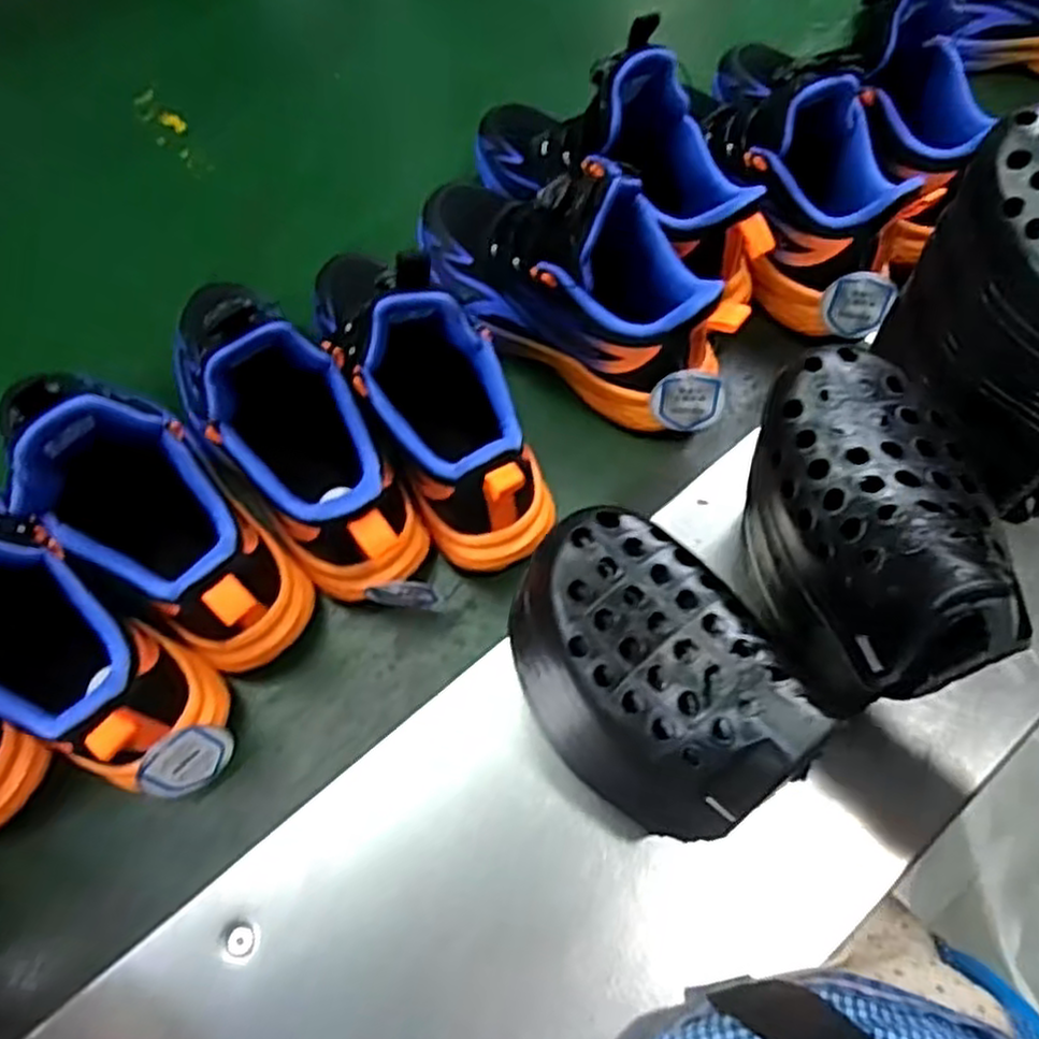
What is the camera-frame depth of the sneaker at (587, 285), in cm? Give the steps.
Opposite edges: (454, 182), (692, 434)
Real span across the view ≈ 22.0 cm
Apparent span = sqrt((692 - 454)^2 + (434 - 182)^2) = 347 px
Focal length ≈ 780 px
Distance = focal length * real span / apparent span = 780 * 22.0 / 347 = 49.5 cm
